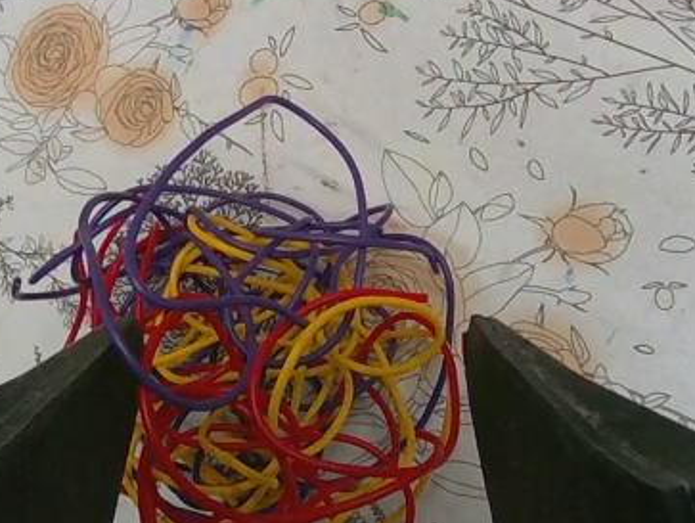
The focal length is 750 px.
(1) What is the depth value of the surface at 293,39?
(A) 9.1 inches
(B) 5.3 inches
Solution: (A)
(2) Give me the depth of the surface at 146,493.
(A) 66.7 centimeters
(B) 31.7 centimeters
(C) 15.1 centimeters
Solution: (C)
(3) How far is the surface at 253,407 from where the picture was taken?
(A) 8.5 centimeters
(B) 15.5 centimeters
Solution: (B)
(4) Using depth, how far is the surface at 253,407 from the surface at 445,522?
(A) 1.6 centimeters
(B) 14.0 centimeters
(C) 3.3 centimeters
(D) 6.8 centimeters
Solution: (D)
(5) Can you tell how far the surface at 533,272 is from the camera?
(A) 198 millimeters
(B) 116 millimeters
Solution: (A)
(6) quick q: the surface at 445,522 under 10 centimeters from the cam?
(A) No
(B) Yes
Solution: (A)
